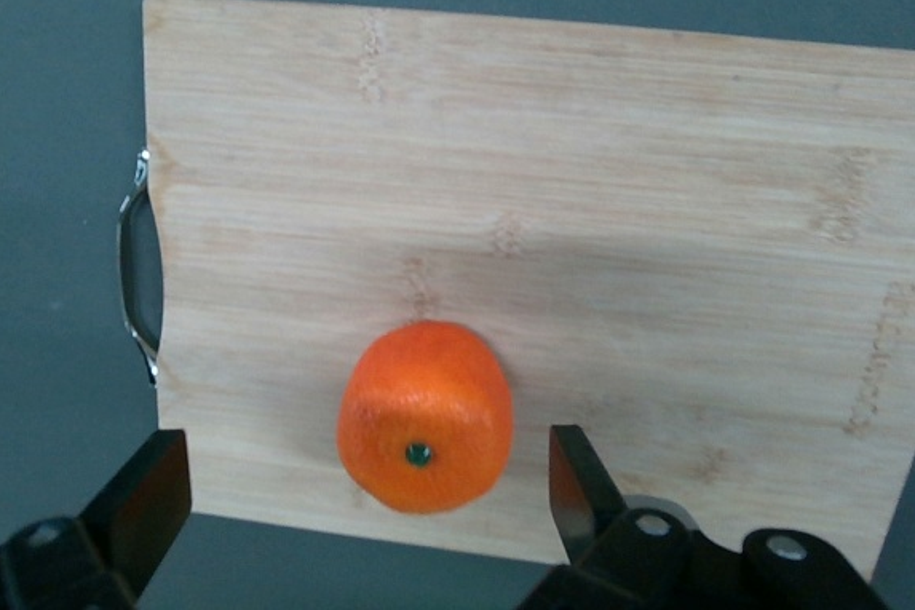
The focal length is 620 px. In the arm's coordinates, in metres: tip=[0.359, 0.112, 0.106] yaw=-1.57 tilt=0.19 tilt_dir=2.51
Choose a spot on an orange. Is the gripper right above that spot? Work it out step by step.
Orange: pixel (425, 415)
Spot straight below the gripper: (404, 352)
Offset right in the image ≈ 0.009 m
Offset up in the image ≈ -0.015 m
Image right, in the arm's axes = (cos(yaw), sin(yaw)) = (cos(-1.57), sin(-1.57)) = (0.001, -1.000)
Image up, in the arm's axes = (-sin(yaw), cos(yaw)) = (1.000, 0.001)
Move = offset right · image right + offset up · image up = 0.009 · (0.001, -1.000) + (-0.015) · (1.000, 0.001) = (-0.015, -0.009) m
New position = tip + move = (0.359, 0.112) + (-0.015, -0.009) = (0.344, 0.103) m
Distance to move = √((-0.015)² + (-0.009)²) = 0.017 m
Lined up (within 0.02 m)? 0.017 < 0.02, so yes
